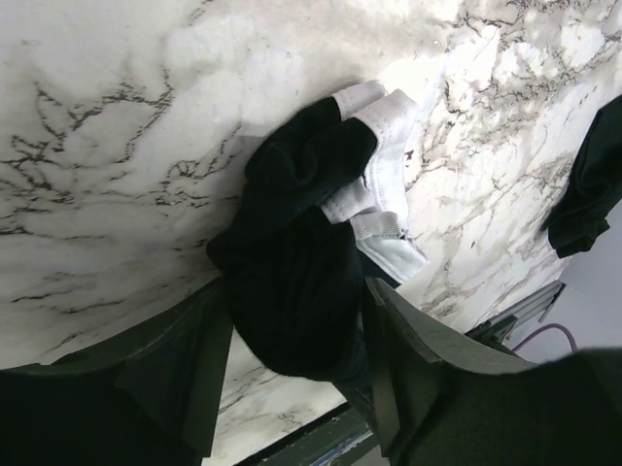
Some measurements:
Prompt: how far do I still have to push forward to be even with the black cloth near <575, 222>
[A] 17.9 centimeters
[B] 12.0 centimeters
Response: A

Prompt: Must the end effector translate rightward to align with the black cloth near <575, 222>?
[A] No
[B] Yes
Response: B

